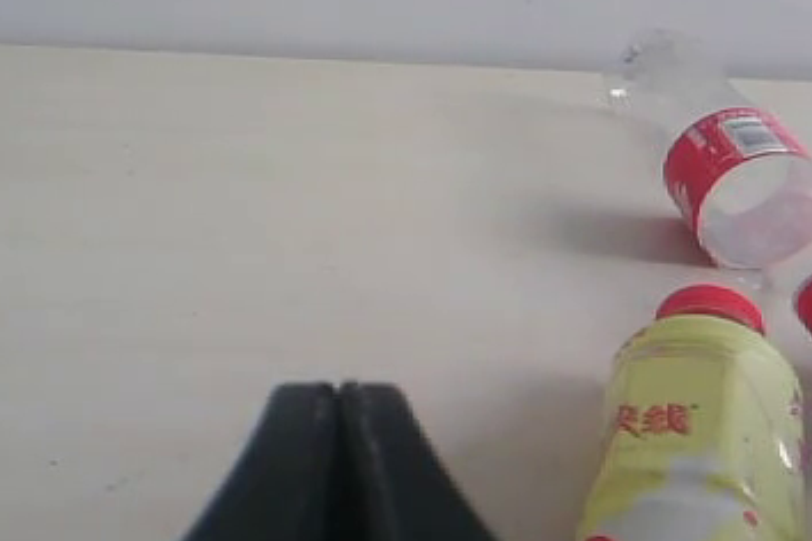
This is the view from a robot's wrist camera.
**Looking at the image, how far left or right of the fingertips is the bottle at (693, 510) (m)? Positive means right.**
+0.096

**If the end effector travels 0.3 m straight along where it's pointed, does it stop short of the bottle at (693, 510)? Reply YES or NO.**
NO

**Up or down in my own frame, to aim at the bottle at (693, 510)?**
down

